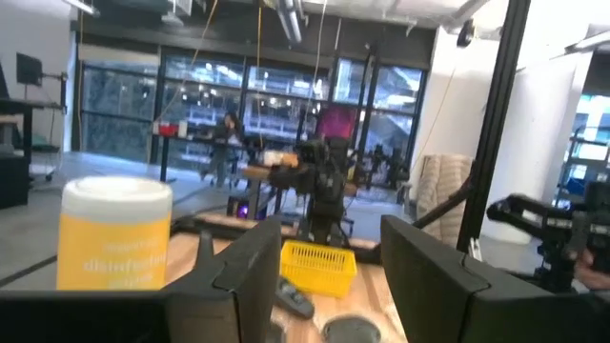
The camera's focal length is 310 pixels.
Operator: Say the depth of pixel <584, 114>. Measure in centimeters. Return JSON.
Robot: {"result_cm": 377.7}
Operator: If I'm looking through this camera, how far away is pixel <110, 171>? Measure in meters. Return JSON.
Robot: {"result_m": 4.252}
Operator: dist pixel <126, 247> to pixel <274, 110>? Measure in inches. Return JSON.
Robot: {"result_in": 168.8}
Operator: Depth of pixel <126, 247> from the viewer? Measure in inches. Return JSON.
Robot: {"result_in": 12.2}
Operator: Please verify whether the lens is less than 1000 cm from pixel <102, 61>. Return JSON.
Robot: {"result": true}
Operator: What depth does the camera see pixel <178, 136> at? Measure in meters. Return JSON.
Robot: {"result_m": 4.291}
